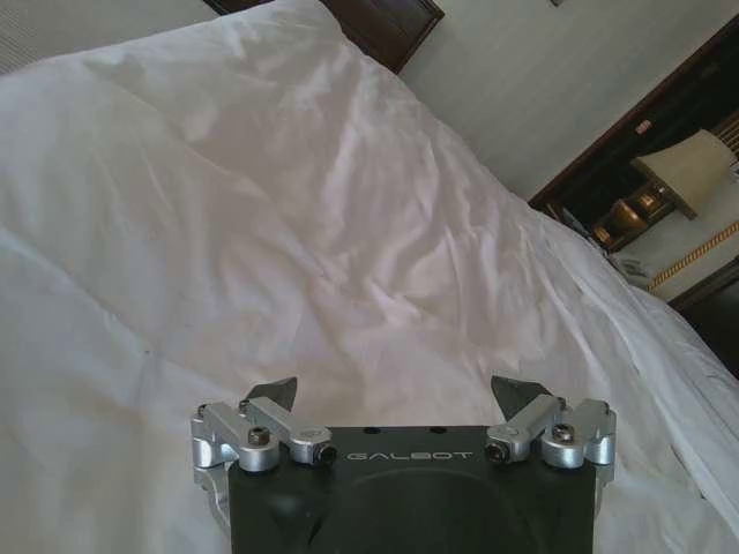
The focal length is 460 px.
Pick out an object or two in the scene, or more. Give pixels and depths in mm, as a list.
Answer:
- white sheet (289, 207): 471 mm

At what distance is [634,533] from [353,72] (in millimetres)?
1046

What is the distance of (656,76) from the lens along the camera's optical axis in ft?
10.525

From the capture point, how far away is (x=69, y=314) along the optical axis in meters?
0.222

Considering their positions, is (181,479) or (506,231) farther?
(506,231)

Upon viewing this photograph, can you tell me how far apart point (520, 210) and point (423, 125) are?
0.487 m

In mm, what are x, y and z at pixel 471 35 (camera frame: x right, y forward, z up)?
(692, 3110, 1708)

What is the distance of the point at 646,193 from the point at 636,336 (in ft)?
5.629

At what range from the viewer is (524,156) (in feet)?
11.711

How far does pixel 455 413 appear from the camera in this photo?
39.1 cm

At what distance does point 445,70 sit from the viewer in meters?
3.244

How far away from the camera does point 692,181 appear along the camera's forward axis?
86.61 inches

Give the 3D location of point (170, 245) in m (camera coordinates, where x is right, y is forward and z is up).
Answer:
(-0.129, 0.293, 0.025)

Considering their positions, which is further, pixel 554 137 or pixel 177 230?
pixel 554 137

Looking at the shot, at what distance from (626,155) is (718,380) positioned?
2377mm

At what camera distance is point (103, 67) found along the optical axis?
366mm

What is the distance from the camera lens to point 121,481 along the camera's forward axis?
0.201 m

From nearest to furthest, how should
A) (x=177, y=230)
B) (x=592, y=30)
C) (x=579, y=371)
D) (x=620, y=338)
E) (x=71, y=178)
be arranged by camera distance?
(x=71, y=178), (x=177, y=230), (x=579, y=371), (x=620, y=338), (x=592, y=30)
